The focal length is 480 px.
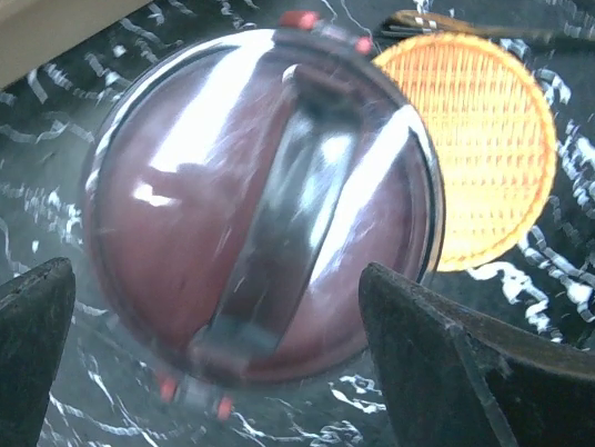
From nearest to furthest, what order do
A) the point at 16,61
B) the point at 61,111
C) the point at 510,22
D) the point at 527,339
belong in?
the point at 527,339 < the point at 16,61 < the point at 61,111 < the point at 510,22

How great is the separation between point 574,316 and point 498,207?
12.6 cm

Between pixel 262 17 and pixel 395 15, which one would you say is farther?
pixel 395 15

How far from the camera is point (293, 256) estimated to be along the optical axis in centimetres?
15.9

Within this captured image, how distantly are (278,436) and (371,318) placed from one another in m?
0.275

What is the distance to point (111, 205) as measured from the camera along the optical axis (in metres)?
0.165

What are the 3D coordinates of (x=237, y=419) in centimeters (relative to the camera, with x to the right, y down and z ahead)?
(-4.7, 15.1, 37.0)

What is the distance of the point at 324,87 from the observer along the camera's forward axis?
0.567ft

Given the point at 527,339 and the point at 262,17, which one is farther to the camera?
the point at 262,17

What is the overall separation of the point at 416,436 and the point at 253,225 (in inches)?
3.00

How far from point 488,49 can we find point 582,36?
0.351ft

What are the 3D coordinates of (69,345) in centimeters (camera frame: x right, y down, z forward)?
(-16.7, 9.0, 33.3)

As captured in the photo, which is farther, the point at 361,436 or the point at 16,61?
the point at 361,436

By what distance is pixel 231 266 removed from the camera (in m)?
0.164

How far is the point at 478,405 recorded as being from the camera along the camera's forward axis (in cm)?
8.9

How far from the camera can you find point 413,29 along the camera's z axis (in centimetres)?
38.9

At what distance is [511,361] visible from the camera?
80 mm

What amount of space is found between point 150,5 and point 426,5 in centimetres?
21.8

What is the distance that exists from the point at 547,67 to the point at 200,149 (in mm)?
369

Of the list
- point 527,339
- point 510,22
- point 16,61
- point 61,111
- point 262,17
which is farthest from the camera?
point 510,22

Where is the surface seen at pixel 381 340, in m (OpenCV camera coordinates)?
(0.022, 0.032, 0.137)

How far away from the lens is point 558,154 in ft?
1.426

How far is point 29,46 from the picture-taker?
0.263 m
